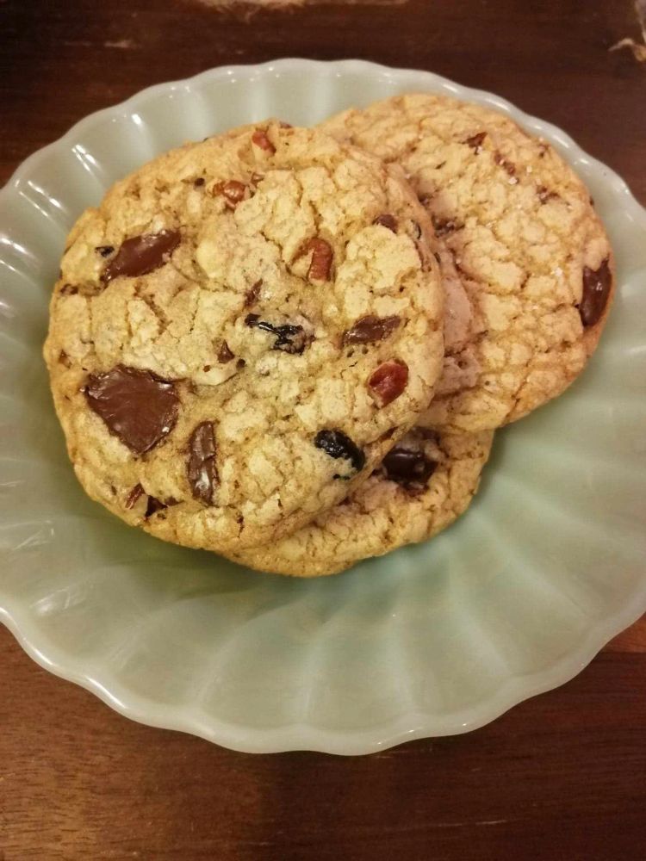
The chocolate chunk near (133, 405) has a width of twenty-one millimetres.
The range from the camera to the cookie underneath near (498, 252) is two hundred fifteen millimetres.
Width-wise, the cookie near (245, 335) comes in at ninety-four millimetres.
